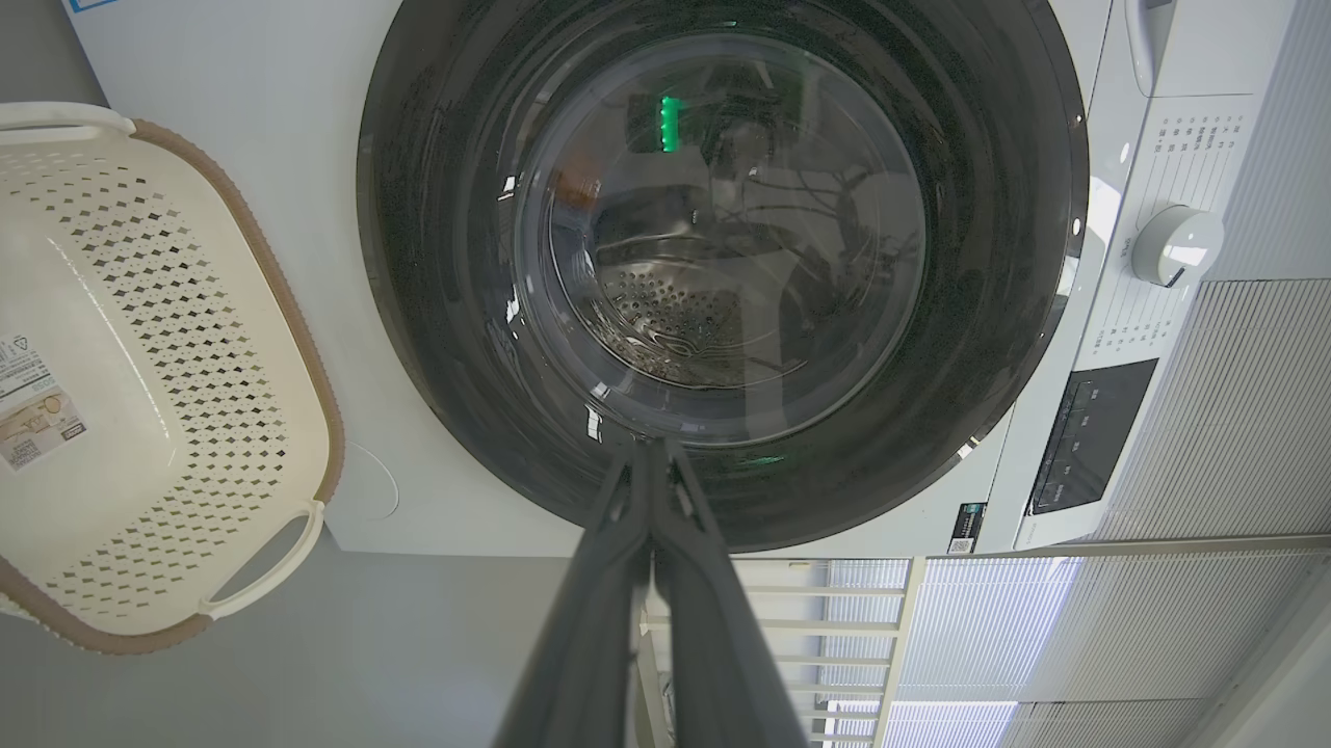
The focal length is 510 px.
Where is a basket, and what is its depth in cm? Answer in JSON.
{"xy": [173, 427], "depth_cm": 41.5}
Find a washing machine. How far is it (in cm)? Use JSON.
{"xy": [806, 235], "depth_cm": 37.0}
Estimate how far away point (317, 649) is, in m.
0.56
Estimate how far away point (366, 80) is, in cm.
33.4
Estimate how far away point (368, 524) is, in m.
0.55
